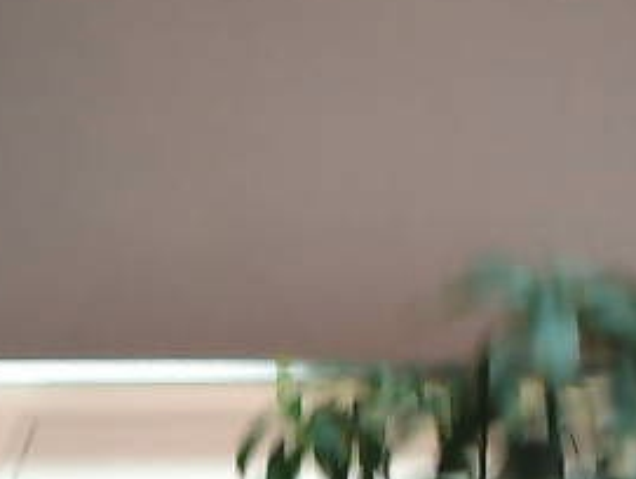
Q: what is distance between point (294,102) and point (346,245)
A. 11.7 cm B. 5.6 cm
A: A
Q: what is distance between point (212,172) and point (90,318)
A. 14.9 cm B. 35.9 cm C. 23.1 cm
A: A
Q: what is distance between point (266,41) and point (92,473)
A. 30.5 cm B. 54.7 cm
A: A
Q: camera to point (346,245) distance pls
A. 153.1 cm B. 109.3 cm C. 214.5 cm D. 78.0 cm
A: D
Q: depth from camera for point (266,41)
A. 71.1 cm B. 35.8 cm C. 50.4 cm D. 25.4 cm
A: A
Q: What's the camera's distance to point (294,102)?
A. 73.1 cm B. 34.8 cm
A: A
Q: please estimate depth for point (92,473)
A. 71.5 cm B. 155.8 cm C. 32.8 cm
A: A
